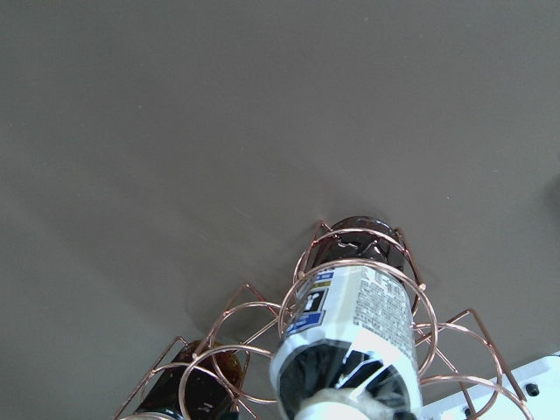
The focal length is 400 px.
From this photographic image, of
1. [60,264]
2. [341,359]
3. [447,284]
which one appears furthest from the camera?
[60,264]

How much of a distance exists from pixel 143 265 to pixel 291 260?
0.132 metres

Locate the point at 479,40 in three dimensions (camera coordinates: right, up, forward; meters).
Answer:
(0.128, 0.108, 0.259)

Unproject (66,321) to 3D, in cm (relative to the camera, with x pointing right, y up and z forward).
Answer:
(-21.0, -11.1, 39.5)

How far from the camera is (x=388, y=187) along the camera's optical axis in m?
0.308

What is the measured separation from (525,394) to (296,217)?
27.1cm

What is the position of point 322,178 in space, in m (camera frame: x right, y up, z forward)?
(0.032, 0.023, 0.309)

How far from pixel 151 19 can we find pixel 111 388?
36.9 cm

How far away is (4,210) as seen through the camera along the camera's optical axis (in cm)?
34.5

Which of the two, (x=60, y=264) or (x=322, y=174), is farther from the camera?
(x=60, y=264)

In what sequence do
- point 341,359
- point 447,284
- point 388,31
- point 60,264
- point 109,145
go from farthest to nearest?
1. point 60,264
2. point 447,284
3. point 109,145
4. point 388,31
5. point 341,359

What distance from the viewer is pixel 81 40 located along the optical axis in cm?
27.9

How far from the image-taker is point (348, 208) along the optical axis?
0.318 m

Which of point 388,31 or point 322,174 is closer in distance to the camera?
point 388,31

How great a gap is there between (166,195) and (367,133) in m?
0.164

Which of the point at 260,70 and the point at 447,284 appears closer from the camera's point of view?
the point at 260,70

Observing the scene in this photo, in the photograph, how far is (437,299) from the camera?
34.9 centimetres

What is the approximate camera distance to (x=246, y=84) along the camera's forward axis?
0.930ft

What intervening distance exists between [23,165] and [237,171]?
0.175 metres

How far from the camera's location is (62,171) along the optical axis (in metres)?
0.324

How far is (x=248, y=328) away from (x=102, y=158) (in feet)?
0.648

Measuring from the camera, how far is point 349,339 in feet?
0.552

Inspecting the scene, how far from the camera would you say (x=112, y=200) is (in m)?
0.333
